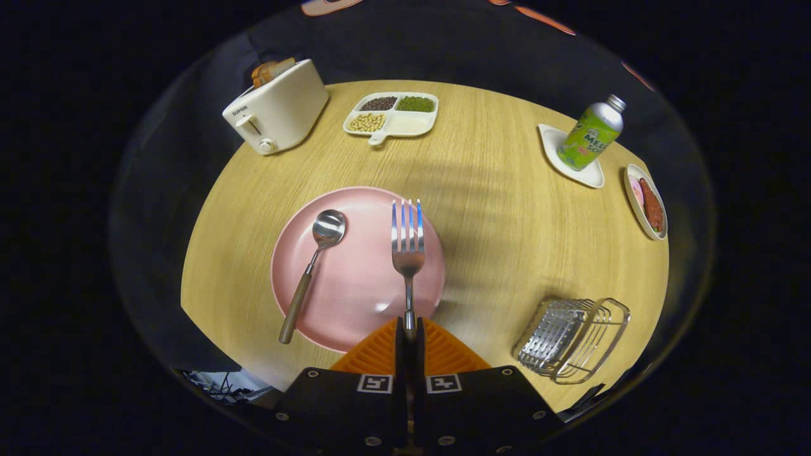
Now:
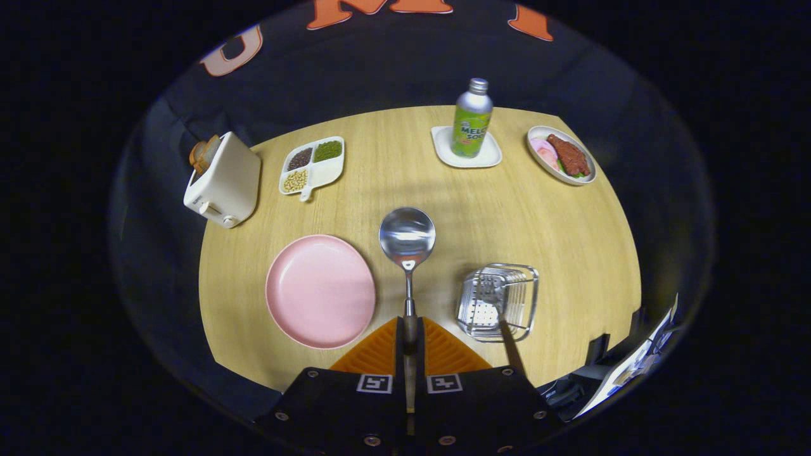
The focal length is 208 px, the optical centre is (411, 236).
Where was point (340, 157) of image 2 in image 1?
[431, 114]
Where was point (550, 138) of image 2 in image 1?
[641, 181]
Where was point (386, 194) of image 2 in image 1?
[481, 172]
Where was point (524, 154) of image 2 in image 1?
[619, 188]
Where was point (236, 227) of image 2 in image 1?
[272, 156]
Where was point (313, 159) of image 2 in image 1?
[396, 107]
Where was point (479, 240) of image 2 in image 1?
[568, 265]
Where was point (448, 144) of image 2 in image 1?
[554, 146]
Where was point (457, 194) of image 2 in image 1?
[558, 203]
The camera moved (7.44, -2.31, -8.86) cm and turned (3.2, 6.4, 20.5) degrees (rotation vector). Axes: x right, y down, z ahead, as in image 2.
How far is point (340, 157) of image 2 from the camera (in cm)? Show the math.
Same point in image 1: (431, 114)
Lens distortion: too large to triangulate
Depth by eye ≈ 39.9 cm
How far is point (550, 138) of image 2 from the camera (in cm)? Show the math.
Same point in image 1: (641, 181)
Lens distortion: too large to triangulate
Depth by eye ≈ 36.6 cm
